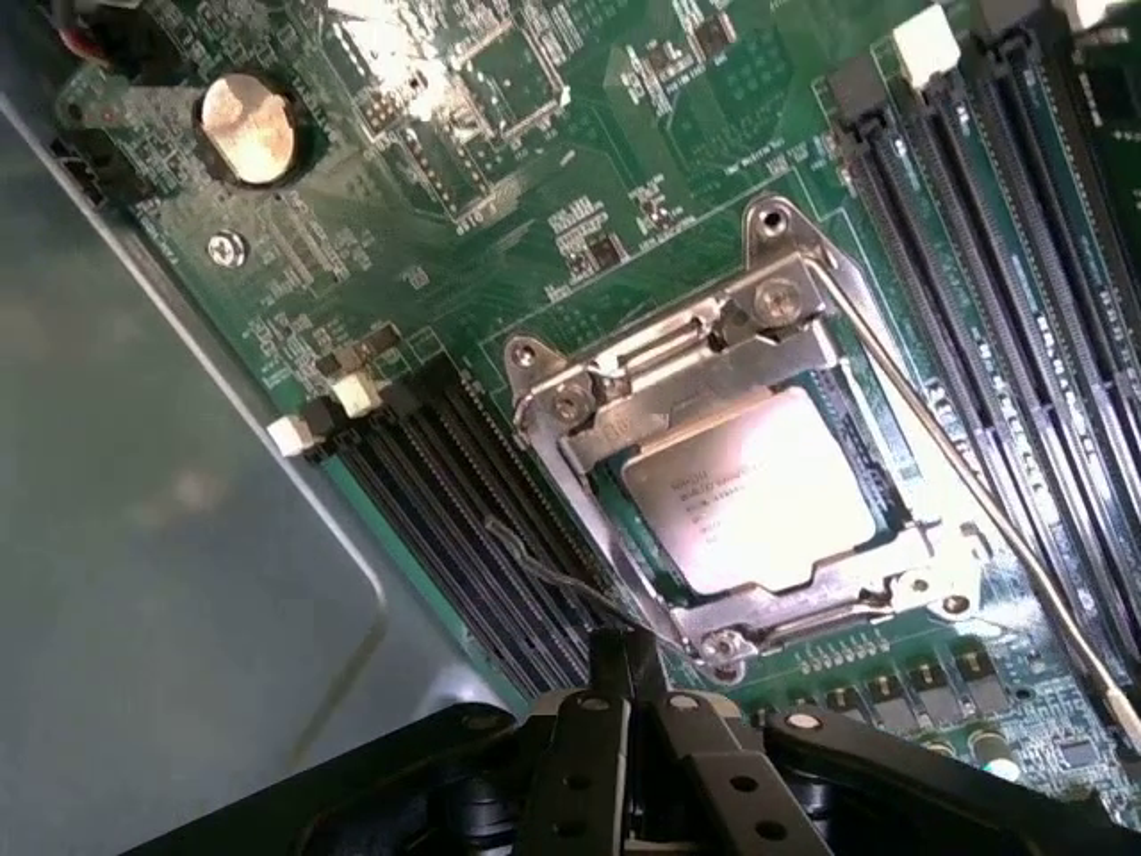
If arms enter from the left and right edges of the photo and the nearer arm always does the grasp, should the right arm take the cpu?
yes
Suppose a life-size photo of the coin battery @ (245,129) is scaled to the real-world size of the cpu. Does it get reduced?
no
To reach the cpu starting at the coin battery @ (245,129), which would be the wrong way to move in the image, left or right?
left
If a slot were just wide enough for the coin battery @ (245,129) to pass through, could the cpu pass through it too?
no
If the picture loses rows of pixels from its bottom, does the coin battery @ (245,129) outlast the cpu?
yes
